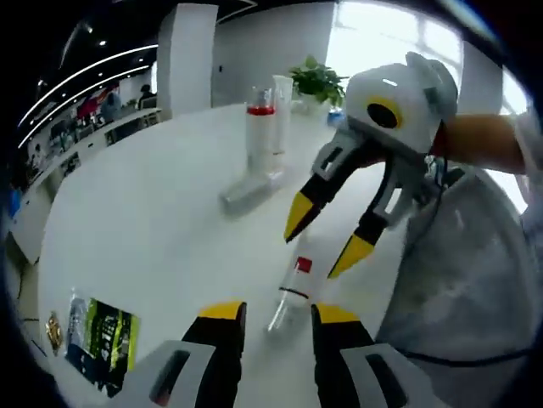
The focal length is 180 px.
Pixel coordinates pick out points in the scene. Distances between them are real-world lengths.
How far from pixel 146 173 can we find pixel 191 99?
2.56 m

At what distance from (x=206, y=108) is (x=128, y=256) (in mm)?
2954

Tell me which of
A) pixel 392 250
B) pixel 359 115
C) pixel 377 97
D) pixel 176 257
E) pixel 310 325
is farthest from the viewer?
pixel 392 250

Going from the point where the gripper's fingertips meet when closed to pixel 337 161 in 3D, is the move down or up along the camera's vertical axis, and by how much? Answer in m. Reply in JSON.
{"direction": "up", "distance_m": 0.104}

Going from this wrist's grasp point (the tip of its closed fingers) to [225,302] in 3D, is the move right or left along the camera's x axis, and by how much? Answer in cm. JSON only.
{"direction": "left", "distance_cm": 5.2}

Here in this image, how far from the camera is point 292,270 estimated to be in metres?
0.16

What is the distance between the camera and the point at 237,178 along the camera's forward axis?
31.9cm

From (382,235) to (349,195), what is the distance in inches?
3.97

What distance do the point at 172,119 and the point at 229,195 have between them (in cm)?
93.3

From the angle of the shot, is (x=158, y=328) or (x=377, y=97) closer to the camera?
(x=377, y=97)

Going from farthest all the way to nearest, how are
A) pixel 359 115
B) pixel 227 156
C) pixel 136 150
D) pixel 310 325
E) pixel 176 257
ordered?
pixel 136 150, pixel 227 156, pixel 176 257, pixel 310 325, pixel 359 115

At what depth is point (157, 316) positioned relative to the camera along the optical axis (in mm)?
135

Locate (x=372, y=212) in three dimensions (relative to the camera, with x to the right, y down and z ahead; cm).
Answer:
(7.3, -0.8, 13.0)

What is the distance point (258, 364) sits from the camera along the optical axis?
0.12m

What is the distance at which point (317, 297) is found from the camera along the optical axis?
17.2 cm

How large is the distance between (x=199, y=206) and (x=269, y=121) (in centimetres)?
17.0

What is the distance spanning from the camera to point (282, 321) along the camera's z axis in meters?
0.15

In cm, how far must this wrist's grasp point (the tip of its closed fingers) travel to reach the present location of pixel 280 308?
4.6

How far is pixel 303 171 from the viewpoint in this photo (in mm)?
358

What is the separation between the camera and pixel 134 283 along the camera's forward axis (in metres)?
0.15

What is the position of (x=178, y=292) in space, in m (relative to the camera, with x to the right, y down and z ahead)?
(-0.108, 0.075, 0.159)

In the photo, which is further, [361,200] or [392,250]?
[361,200]

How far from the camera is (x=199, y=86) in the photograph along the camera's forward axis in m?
1.92

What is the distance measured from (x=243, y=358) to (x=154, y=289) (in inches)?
4.79

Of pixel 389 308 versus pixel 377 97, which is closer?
pixel 377 97

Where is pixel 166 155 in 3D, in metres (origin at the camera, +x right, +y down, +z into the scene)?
(-0.307, -0.179, 0.393)

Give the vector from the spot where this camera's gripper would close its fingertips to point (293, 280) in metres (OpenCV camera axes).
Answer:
(0.014, 0.001, 0.029)
